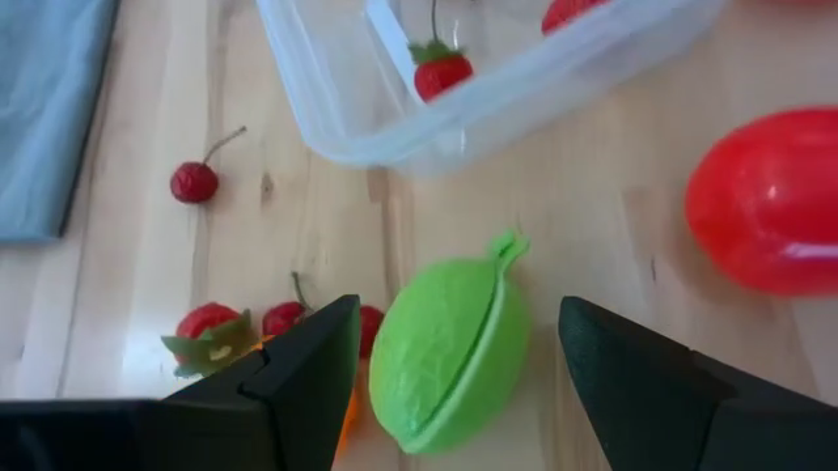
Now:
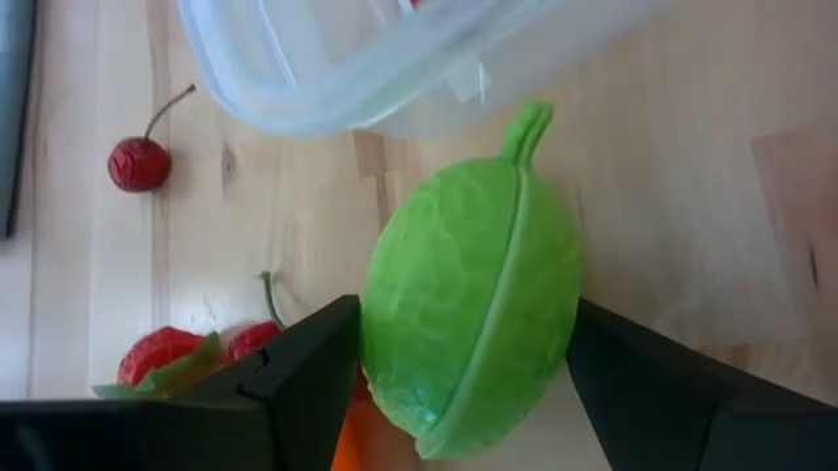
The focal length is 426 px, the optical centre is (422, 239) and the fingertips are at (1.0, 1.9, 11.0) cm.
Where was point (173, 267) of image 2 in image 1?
[212, 267]
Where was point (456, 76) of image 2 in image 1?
[443, 139]
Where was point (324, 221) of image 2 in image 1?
[340, 234]
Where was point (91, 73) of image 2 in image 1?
[152, 110]
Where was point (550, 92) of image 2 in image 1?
[506, 152]
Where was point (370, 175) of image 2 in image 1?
[377, 202]
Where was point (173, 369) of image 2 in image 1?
[223, 331]
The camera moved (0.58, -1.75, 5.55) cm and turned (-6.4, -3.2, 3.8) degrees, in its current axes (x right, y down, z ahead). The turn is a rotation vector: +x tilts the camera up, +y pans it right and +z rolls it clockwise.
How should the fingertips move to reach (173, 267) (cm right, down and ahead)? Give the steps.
In image 1: (212, 267)
Lens distortion: small
Corrected for the turn = (212, 267) rotated by (6.4, 3.2, -3.8) degrees = (242, 232)
Disparity in x = 242 - 173 = 69 px
Pixels from centre = 242 - 422 = -180 px
Depth = (focal length * move right - pixels from centre * move ahead) / disparity = (426 * 0.58 - (-180) * 5.55) / 69 = (247.08 - (-999)) / 69 = 1246.08 / 69 = 18.1 cm
Right of the camera = (x - centre x) * depth / focal length = (173 - 422) * 18.1 / 426 = -10.6 cm
Down from the camera = (y - centre y) * depth / focal length = (267 - 239) * 18.1 / 426 = 1.2 cm
From the fingertips = (right, down, depth) - fingertips = (-10.6, 1.2, 18.1) - (1.0, 1.9, 11.0) = (-11.6, -0.7, 7.1) cm
Between the fingers? no
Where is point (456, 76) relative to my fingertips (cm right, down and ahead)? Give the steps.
In image 1: (443, 139)
Lens distortion: small
Corrected for the turn = (443, 139) rotated by (6.4, 3.2, -3.8) degrees = (460, 85)
Disparity in y = 85 - 76 = 9 px, too small to triangulate
Estimated depth ~ 13.5 cm
Right of the camera = (x - centre x) * depth / focal length = (456 - 422) * 13.5 / 426 = 1.1 cm
Down from the camera = (y - centre y) * depth / focal length = (76 - 239) * 13.5 / 426 = -5.2 cm
From the fingertips = (right, down, depth) - fingertips = (1.1, -5.2, 13.5) - (1.0, 1.9, 11.0) = (0.1, -7.1, 2.5) cm
Between the fingers? no
